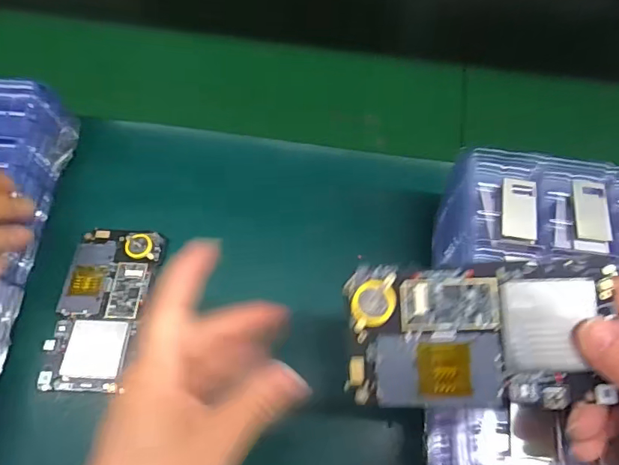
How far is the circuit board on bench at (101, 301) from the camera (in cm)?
36.2
